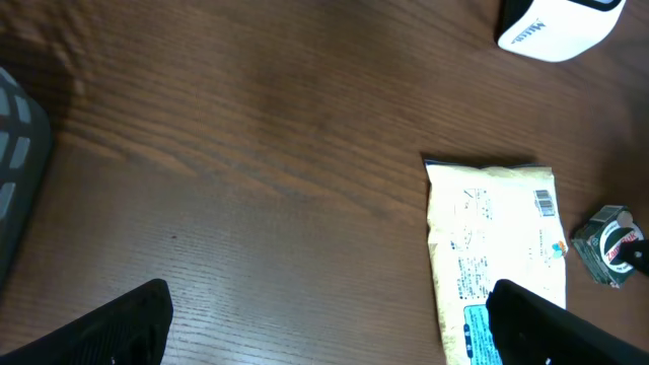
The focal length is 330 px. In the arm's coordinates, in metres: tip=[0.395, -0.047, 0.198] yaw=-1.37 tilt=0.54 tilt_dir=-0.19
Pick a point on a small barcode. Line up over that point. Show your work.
Small barcode: at (544, 198)
Where the gripper would land: (274, 228)
Offset right in the picture: about 0.238 m
Offset up in the picture: about 0.029 m
Picture right, in the arm's axes = (cos(yaw), sin(yaw)) = (cos(-1.37), sin(-1.37)) = (0.199, -0.980)
Picture up, in the arm's axes = (-sin(yaw), cos(yaw)) = (0.980, 0.199)
Move = offset right * picture right + offset up * picture up = 0.238 * (0.199, -0.980) + 0.029 * (0.980, 0.199) = (0.076, -0.227) m
Target = tip + move = (0.395, -0.047) + (0.076, -0.227) = (0.471, -0.274) m
Length of the move = sqrt(0.076^2 + (-0.227)^2) = 0.239 m
Already lined up (within 0.02 m)? 0.239 >= 0.02, so no
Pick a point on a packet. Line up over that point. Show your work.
Packet: at (497, 239)
Where the gripper would land: (274, 228)
Offset right in the picture: about 0.198 m
Offset up in the picture: about -0.009 m
Picture right, in the arm's axes = (cos(yaw), sin(yaw)) = (cos(-1.37), sin(-1.37)) = (0.199, -0.980)
Picture up, in the arm's axes = (-sin(yaw), cos(yaw)) = (0.980, 0.199)
Move = offset right * picture right + offset up * picture up = 0.198 * (0.199, -0.980) + (-0.009) * (0.980, 0.199) = (0.031, -0.196) m
Target = tip + move = (0.395, -0.047) + (0.031, -0.196) = (0.426, -0.243) m
Length of the move = sqrt(0.031^2 + (-0.196)^2) = 0.198 m
Already lined up (within 0.02 m)? 0.198 >= 0.02, so no
